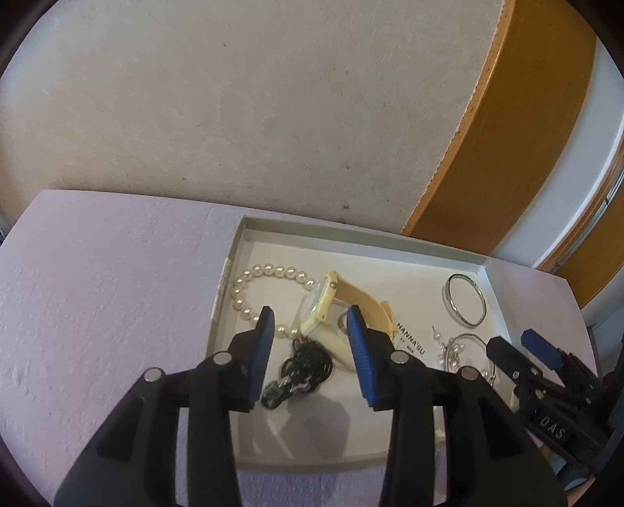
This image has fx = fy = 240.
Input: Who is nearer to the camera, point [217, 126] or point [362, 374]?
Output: Should be point [362, 374].
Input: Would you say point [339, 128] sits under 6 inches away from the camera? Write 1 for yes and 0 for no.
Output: 0
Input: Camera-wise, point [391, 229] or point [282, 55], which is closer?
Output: Point [282, 55] is closer to the camera.
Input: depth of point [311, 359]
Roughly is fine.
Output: Roughly 6 inches from the viewpoint.
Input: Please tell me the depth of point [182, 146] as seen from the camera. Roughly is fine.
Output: Around 8 inches.
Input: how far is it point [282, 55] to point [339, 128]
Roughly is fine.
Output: Around 3 inches, point to point.
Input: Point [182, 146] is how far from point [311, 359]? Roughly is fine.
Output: I get 9 inches.
